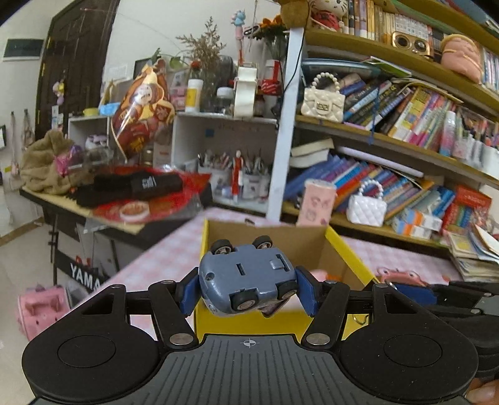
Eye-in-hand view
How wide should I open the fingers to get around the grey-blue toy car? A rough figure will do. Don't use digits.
Fifty-three millimetres
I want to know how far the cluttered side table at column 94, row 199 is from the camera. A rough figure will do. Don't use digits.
Five hundred ninety-six millimetres
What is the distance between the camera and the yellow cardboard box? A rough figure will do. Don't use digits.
Three hundred fifty-nine millimetres
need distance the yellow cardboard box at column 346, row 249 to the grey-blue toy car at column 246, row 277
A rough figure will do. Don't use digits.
Two hundred eighty-nine millimetres
